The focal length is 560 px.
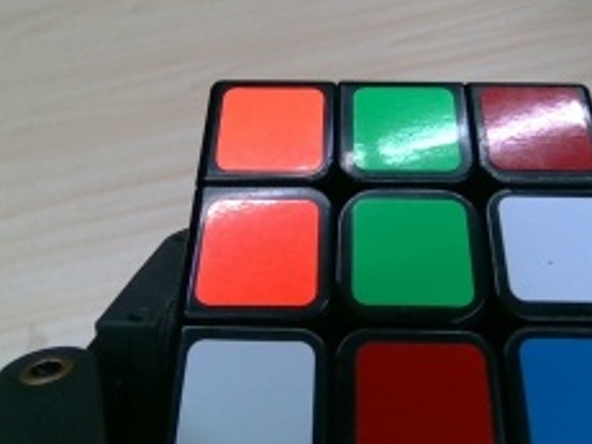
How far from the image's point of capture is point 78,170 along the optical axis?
24.2 cm

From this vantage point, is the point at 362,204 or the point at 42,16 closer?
the point at 362,204

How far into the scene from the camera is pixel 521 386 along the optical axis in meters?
0.066

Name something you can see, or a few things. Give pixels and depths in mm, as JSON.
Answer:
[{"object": "cube", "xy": [413, 286], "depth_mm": 74}]

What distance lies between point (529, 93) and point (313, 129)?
0.118ft

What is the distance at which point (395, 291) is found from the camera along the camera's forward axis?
7.4cm

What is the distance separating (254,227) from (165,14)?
9.96 inches

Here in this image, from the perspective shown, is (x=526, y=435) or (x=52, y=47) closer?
(x=526, y=435)

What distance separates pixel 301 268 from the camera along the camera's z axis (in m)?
0.077

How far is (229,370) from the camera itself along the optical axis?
7.1 centimetres

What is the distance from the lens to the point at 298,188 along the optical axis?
8.3 cm

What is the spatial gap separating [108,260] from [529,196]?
0.565 feet

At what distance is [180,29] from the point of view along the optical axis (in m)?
0.292

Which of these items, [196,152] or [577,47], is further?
[577,47]

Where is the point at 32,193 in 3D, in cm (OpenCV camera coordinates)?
(-10.7, -1.1, 23.7)

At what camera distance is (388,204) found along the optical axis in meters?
0.080

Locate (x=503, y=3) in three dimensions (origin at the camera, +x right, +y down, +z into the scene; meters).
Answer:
(0.111, -0.117, 0.292)

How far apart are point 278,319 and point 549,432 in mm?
36
